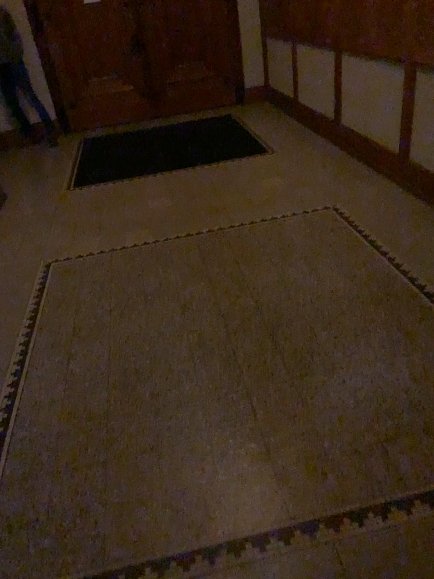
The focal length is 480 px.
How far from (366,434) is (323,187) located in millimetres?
2509

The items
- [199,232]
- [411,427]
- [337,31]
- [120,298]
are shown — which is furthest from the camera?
[337,31]

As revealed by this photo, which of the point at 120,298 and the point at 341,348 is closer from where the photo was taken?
the point at 341,348

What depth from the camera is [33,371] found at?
235cm

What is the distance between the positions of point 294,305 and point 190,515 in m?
1.25

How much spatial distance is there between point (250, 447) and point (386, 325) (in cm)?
94

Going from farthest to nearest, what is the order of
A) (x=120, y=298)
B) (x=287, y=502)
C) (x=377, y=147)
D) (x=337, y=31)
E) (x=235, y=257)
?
1. (x=337, y=31)
2. (x=377, y=147)
3. (x=235, y=257)
4. (x=120, y=298)
5. (x=287, y=502)

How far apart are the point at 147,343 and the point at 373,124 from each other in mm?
2773

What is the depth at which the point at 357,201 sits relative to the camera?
3.56m

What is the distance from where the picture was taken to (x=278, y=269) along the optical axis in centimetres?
286

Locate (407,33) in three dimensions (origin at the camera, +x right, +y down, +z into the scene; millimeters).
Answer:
(1276, -1666, 3195)

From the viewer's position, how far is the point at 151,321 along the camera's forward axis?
8.42 ft

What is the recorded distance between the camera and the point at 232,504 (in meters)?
1.59

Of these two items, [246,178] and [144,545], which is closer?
[144,545]

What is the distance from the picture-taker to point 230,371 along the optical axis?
2156mm

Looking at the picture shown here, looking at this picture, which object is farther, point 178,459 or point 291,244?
point 291,244

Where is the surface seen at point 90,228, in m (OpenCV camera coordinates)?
(-0.99, -0.43, 3.77)

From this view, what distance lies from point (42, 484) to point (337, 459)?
3.53 feet

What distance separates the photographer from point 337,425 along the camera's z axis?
182 centimetres

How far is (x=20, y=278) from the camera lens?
3.21 meters

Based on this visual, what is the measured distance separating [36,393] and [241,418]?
3.20ft

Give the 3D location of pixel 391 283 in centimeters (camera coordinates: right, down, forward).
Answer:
(95, 0, 258)

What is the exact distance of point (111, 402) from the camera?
2082 mm
